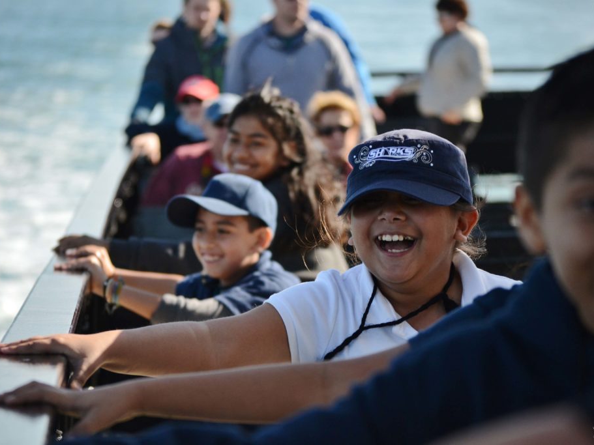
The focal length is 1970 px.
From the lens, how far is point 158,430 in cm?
198

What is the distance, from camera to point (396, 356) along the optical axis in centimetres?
243

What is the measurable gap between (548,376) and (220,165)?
6.77 m

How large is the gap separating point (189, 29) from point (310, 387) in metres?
9.39

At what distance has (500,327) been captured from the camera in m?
1.96

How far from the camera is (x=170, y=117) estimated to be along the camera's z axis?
11.9 m

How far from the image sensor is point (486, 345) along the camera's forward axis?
193 cm

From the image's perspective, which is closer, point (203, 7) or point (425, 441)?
point (425, 441)

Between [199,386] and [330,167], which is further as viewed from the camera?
[330,167]

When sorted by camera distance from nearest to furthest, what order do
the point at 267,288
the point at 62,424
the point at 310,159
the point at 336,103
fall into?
the point at 62,424 < the point at 267,288 < the point at 310,159 < the point at 336,103

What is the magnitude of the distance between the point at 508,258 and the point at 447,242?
4.43 metres

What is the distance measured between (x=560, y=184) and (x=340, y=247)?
3.47 m

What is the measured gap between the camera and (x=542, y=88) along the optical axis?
2.00 meters

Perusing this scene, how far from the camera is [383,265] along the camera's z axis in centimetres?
354

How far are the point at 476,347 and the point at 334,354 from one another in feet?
4.73

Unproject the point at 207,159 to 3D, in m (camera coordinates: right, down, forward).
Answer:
(-0.40, -0.28, 8.85)

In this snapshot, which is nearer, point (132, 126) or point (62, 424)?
point (62, 424)

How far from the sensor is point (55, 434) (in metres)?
2.84

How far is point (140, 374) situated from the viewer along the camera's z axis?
10.6ft

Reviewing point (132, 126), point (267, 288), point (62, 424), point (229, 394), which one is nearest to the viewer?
point (229, 394)

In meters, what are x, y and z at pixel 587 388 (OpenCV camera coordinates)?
(0.27, 0.15, 1.83)

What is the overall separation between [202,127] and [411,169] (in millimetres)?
6464

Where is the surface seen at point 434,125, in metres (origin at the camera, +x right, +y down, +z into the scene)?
(1.00, -0.71, 14.33)
